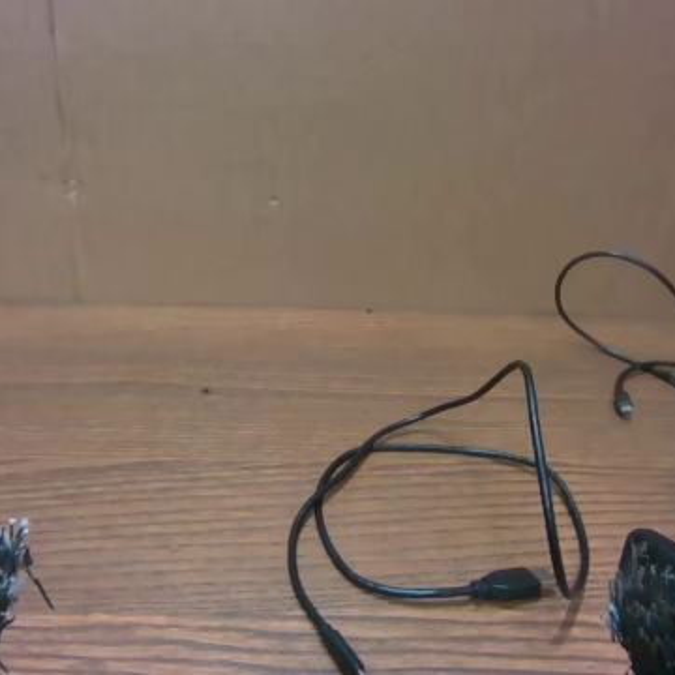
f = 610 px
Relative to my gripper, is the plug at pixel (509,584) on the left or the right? right
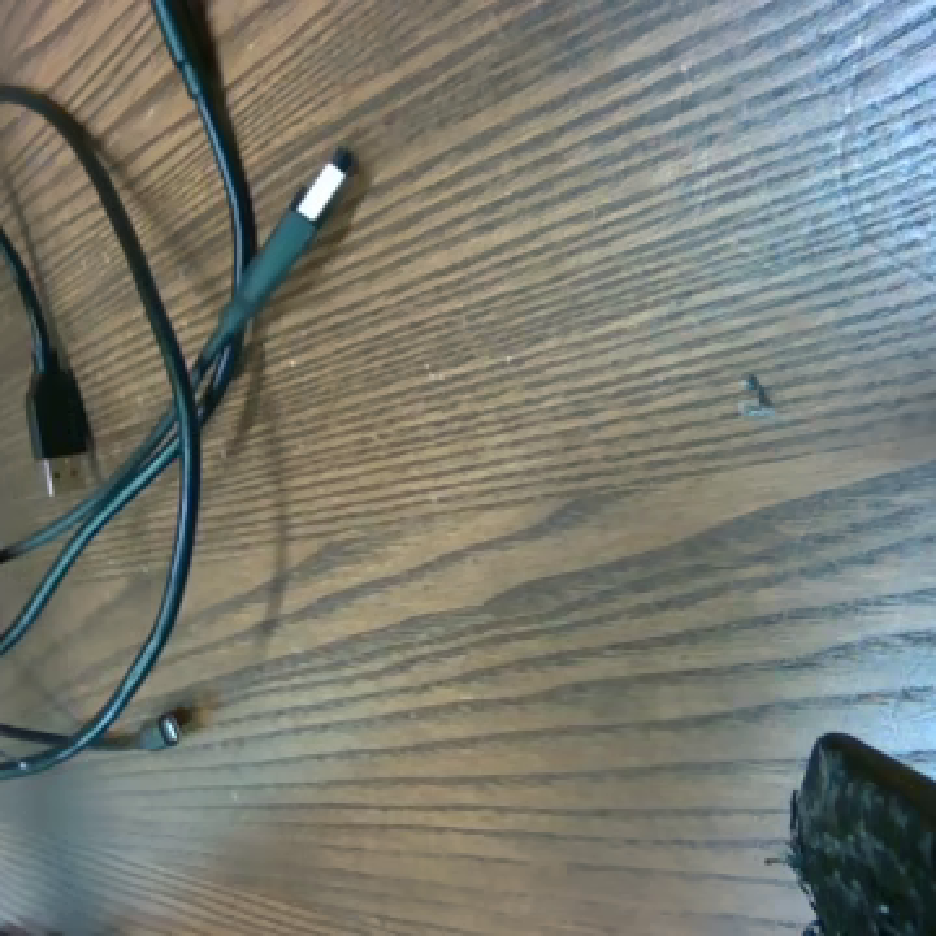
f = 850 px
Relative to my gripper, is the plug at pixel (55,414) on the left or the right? left
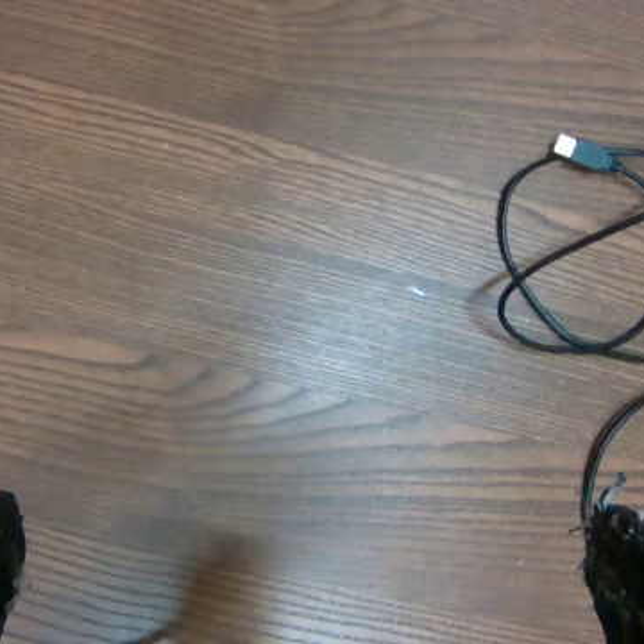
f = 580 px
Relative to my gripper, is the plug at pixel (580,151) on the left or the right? right
